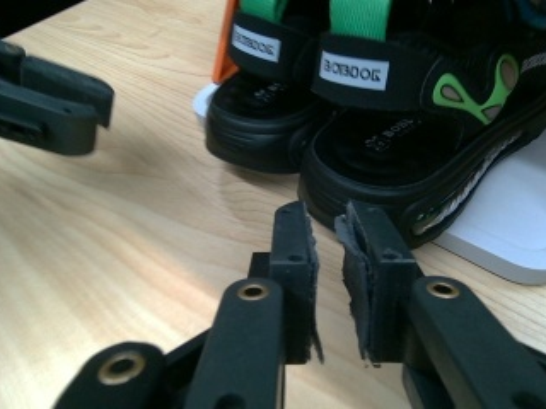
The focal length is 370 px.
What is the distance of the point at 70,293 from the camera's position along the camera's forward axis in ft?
0.637

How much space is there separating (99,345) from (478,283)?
0.567 ft

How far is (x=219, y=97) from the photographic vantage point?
20.1 cm

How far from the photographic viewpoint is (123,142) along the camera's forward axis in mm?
266

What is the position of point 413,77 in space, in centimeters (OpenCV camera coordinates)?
(5.1, -4.6, 13.0)

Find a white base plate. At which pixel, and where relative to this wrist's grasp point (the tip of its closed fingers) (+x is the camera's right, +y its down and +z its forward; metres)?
[533, 212], offset (0.103, -0.003, 0.050)

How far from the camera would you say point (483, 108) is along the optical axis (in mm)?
147

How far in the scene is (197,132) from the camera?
0.851 feet

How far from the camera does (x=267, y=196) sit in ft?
0.694

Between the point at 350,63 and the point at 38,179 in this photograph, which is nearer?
the point at 350,63

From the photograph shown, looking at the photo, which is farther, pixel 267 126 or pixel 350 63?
pixel 267 126

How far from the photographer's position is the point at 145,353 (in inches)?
2.33

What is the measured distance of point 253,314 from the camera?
6.2cm

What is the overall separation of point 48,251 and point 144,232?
5.5 centimetres

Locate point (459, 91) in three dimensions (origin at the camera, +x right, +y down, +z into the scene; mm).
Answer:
(72, -44, 138)

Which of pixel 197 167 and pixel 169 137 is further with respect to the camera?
pixel 169 137

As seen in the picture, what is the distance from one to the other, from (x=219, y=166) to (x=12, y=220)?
130mm

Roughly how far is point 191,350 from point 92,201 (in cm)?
19.6
